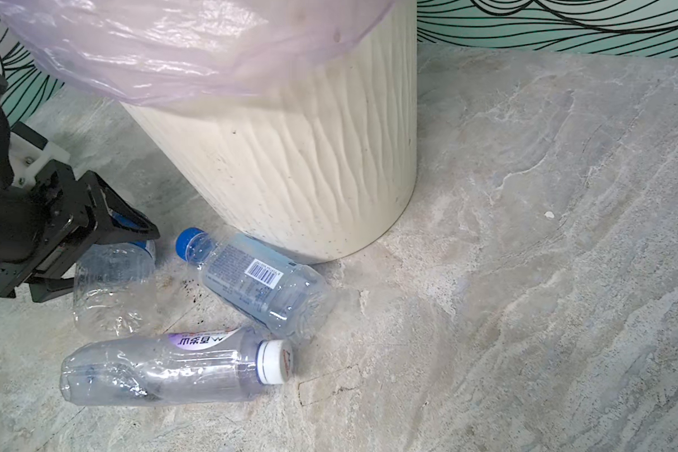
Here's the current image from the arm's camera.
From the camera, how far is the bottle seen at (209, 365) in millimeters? Looks like 287 millimetres.
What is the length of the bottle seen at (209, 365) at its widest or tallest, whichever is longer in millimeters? Roughly 190 millimetres at its longest.
